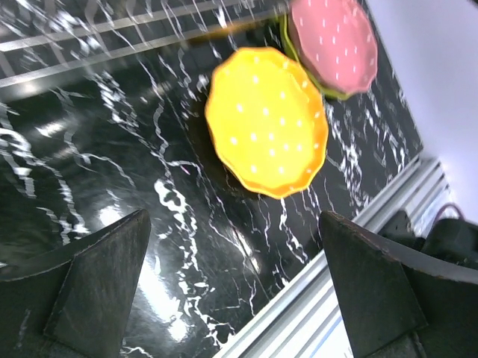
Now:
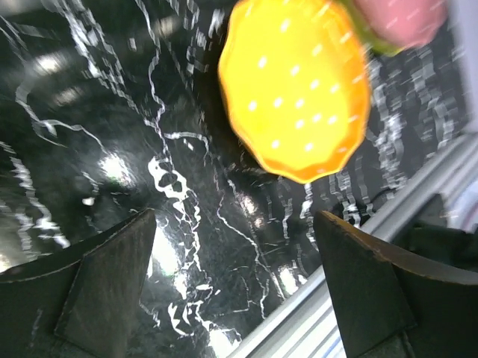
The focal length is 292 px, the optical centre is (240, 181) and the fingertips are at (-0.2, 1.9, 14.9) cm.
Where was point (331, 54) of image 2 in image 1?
[294, 98]
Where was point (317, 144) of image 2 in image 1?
[288, 167]
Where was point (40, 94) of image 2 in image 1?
[80, 135]
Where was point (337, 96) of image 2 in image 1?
[302, 129]
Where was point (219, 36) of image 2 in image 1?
[206, 91]
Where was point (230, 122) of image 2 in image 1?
[216, 152]
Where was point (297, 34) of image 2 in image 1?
[266, 85]
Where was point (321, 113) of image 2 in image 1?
[288, 143]
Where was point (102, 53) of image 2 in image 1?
[123, 106]
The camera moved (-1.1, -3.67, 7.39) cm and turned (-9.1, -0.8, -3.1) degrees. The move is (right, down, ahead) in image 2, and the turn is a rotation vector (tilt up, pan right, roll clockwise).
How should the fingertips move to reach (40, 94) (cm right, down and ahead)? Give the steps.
In image 1: (80, 135)
Lens distortion: small
Without the rotation = (80, 135) rotated by (9.1, 0.8, 3.1) degrees = (83, 77)
Disparity in x = 83 − 40 = 43 px
Pixels from centre = 83 − 240 = -157 px
Depth = (focal length × move right − pixels from centre × move ahead) ÷ disparity = (292 × (-1.1) − (-157) × 7.39) ÷ 43 = (-321.2 − (-1160.23)) ÷ 43 = 839.03 ÷ 43 = 19.5 cm
Right of the camera ≈ -13.5 cm
Down from the camera ≈ -5.9 cm
From the fingertips = (right, down, depth) − fingertips = (-13.5, -5.9, 19.5) − (-0.2, 1.9, 14.9) = (-13.3, -7.8, 4.6) cm
Between the fingers? no
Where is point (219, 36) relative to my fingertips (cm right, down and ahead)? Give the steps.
In image 1: (206, 91)
Lens distortion: small
Without the rotation = (206, 91) rotated by (9.1, 0.8, 3.1) degrees = (215, 36)
Disparity in x = 215 − 219 = -4 px, too small to triangulate
Estimated depth ≈ 26.6 cm
Right of the camera = (x − centre x) × depth ÷ focal length = (219 − 240) × 26.6 ÷ 292 = -1.9 cm
Down from the camera = (y − centre y) × depth ÷ focal length = (36 − 181) × 26.6 ÷ 292 = -13.2 cm
From the fingertips = (right, down, depth) − fingertips = (-1.9, -13.2, 26.6) − (-0.2, 1.9, 14.9) = (-1.7, -15.1, 11.7) cm
Between the fingers? no
